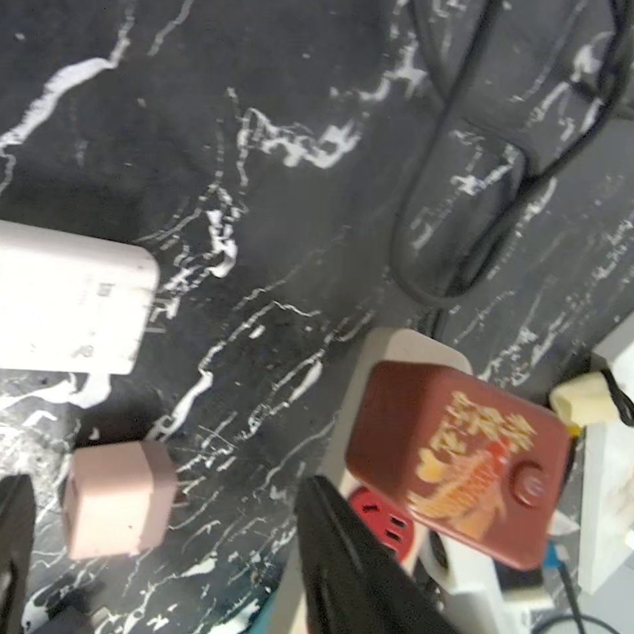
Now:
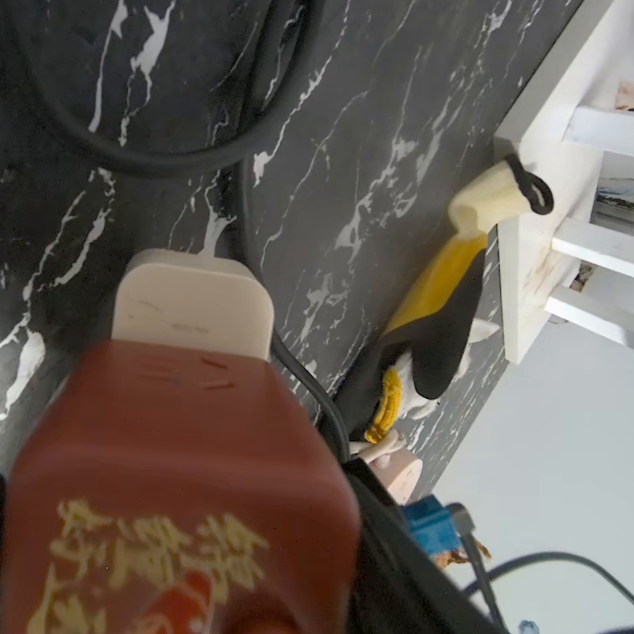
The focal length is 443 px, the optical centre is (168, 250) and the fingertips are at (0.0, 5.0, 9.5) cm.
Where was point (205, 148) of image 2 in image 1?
[438, 295]
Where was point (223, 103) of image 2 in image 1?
[442, 273]
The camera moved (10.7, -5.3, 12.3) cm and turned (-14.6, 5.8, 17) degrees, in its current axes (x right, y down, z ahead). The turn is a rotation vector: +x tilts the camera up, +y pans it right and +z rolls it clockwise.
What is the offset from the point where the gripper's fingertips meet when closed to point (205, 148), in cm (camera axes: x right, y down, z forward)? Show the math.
Same point in image 1: (438, 295)
Lens distortion: small
Corrected for the turn = (438, 295) rotated by (14.6, -5.8, -17) degrees = (372, 111)
Disparity in x = 372 - 205 = 167 px
Pixels from centre = 372 - 168 = 204 px
Depth = (focal length * move right - pixels from centre * move ahead) / disparity = (443 * 10.7 - 204 * 12.3) / 167 = (4740.1 - 2509.2) / 167 = 2230.9 / 167 = 13.4 cm
Right of the camera ≈ 1.1 cm
Down from the camera ≈ -2.9 cm
Offset = (right, down, depth) - fingertips = (1.1, -2.9, 13.4) - (0.0, 5.0, 9.5) = (1.1, -7.9, 3.9) cm
Would closing now pinch that exact spot? no
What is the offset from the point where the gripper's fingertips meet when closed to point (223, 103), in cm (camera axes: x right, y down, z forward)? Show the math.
Same point in image 1: (442, 273)
Lens distortion: small
Corrected for the turn = (442, 273) rotated by (14.6, -5.8, -17) degrees = (372, 88)
Disparity in x = 372 - 223 = 149 px
Pixels from centre = 372 - 168 = 204 px
Depth = (focal length * move right - pixels from centre * move ahead) / disparity = (443 * 10.7 - 204 * 12.3) / 149 = (4740.1 - 2509.2) / 149 = 2230.9 / 149 = 15.0 cm
Right of the camera ≈ 1.9 cm
Down from the camera ≈ -4.7 cm
Offset = (right, down, depth) - fingertips = (1.9, -4.7, 15.0) - (0.0, 5.0, 9.5) = (1.9, -9.7, 5.5) cm
Would closing now pinch that exact spot? no
